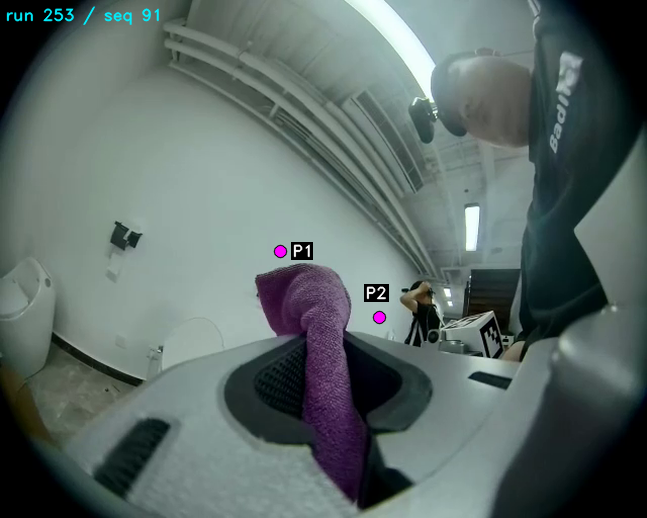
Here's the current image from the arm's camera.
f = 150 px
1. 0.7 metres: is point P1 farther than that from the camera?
Yes.
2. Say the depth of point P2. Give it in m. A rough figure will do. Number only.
2.3
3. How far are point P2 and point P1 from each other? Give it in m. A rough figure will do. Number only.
1.9
